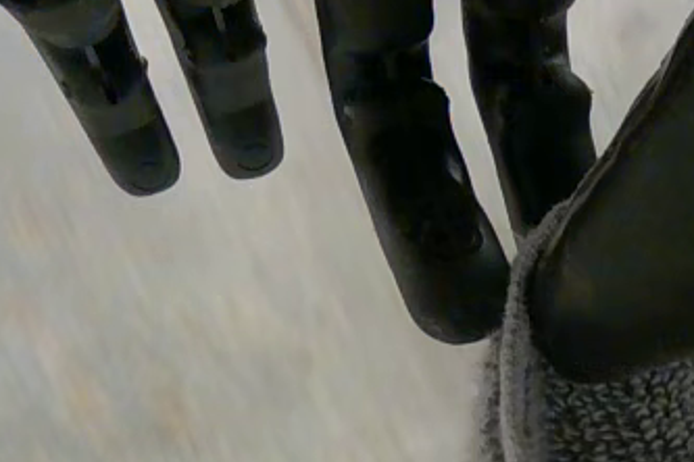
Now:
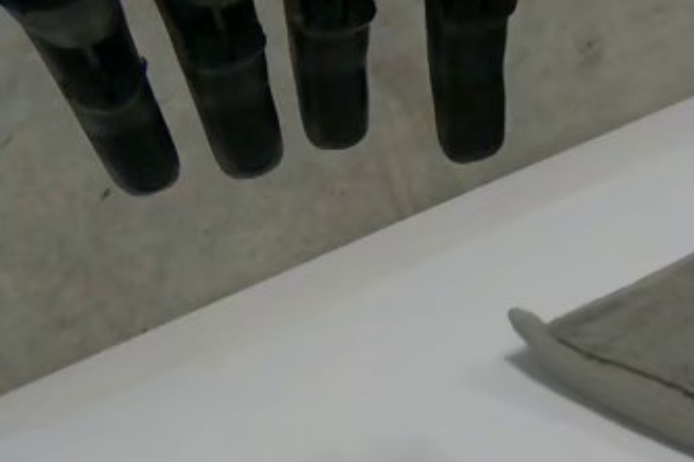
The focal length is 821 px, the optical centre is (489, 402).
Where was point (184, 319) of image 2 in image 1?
out of view
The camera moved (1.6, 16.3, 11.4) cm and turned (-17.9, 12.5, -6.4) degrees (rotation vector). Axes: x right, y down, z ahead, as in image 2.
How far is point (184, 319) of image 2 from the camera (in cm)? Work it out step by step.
Same point in image 1: out of view, so can't triangulate
Depth by eye ≈ 59.9 cm
